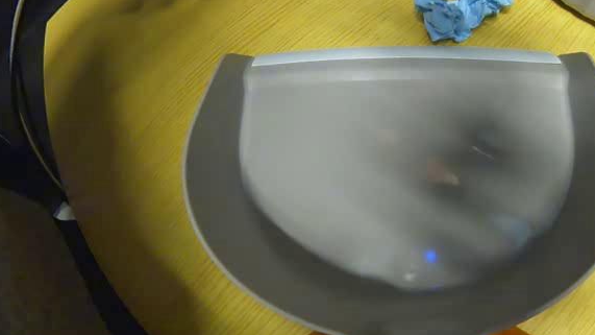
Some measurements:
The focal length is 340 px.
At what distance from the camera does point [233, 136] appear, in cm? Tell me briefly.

The z-distance from the camera to point [233, 136] is 18.1 cm.

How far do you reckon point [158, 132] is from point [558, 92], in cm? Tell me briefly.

The 3D distance between point [158, 132] and point [558, 92] comes to 27.6 cm.

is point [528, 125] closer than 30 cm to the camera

Yes.

